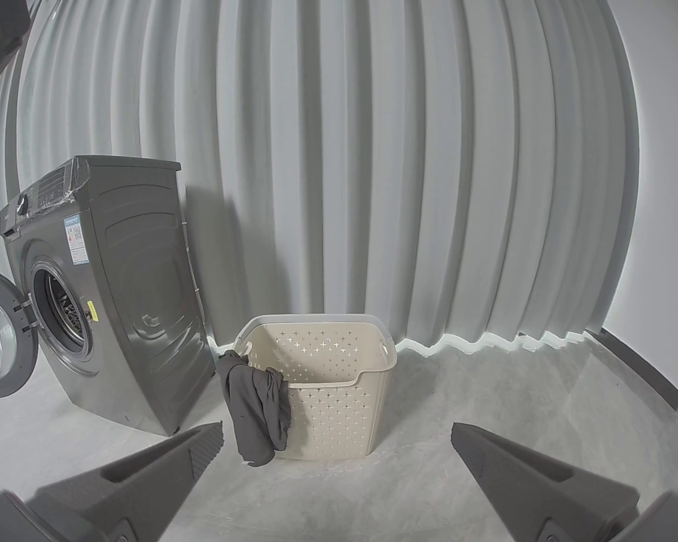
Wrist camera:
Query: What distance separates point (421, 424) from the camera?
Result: Somewhere near 27 in.
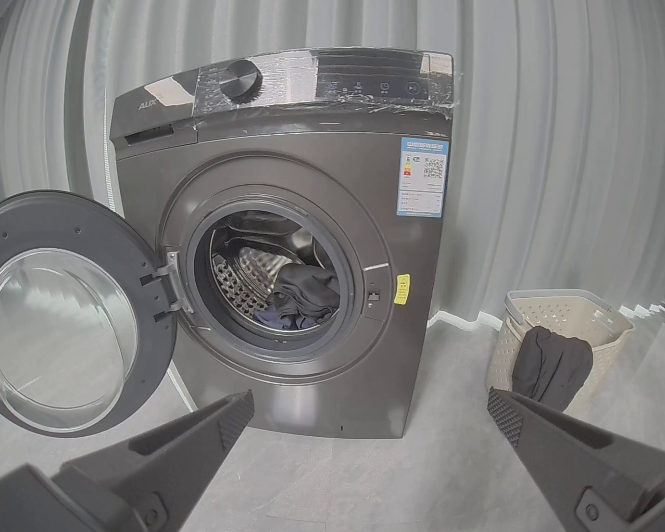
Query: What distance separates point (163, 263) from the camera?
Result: Somewhere near 18 in.
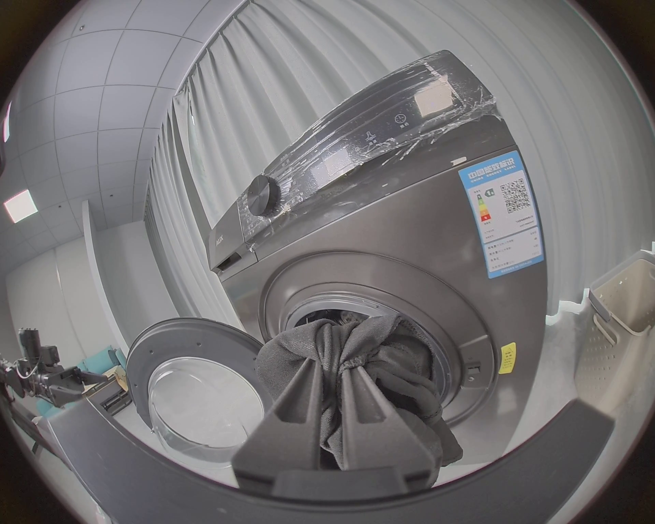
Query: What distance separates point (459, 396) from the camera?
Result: Somewhere near 8 in.
